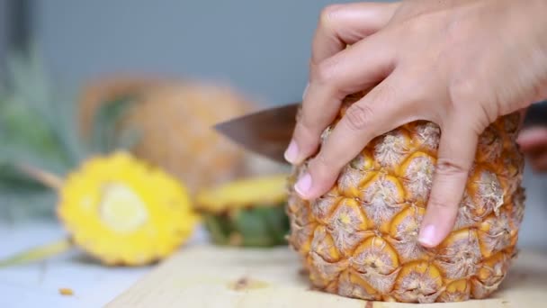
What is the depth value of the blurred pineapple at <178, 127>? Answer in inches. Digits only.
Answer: 26.0
